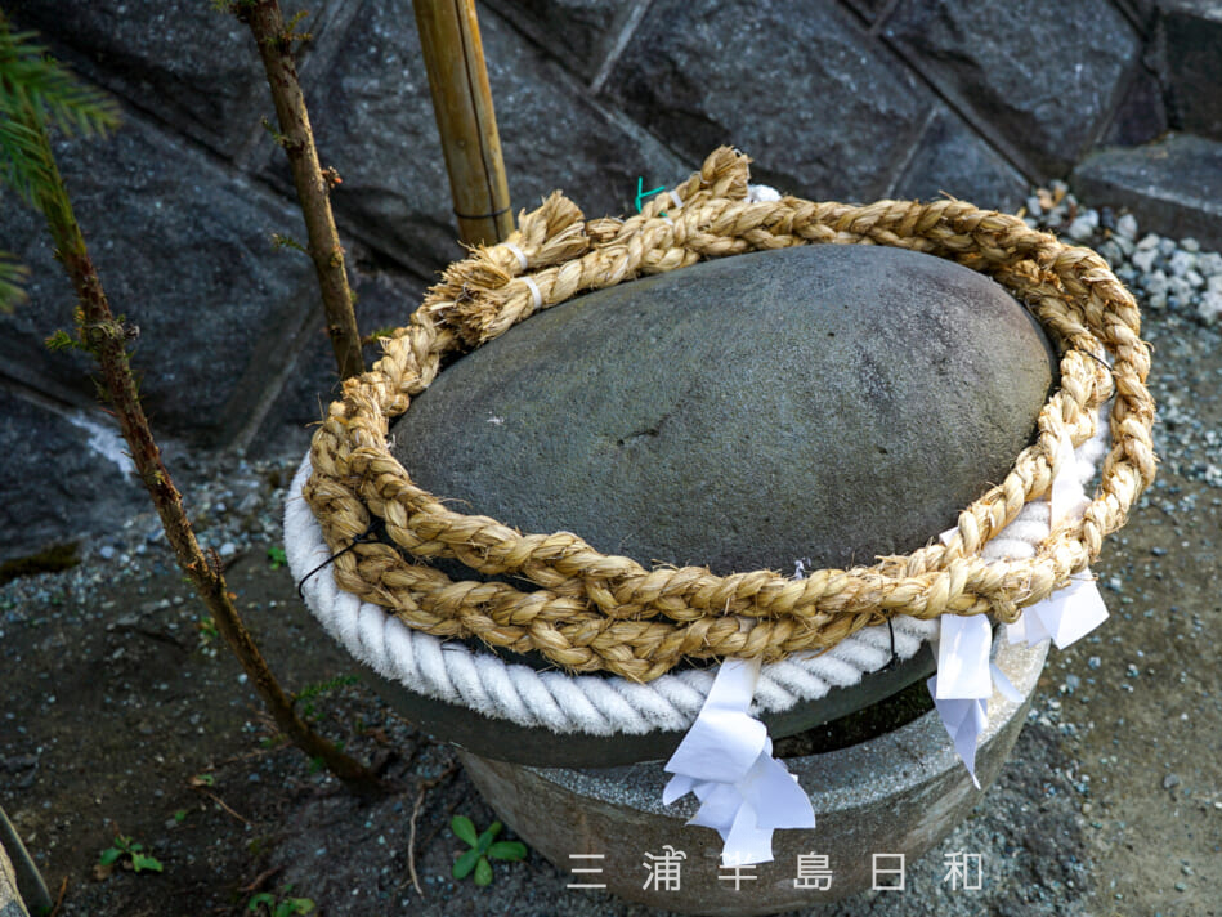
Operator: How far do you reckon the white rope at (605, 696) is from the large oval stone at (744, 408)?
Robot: Taking depth into account, the white rope at (605, 696) and the large oval stone at (744, 408) are 0.241 m apart.
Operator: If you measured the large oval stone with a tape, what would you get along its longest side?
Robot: A ruler laid along the large oval stone would read about 0.504 m.
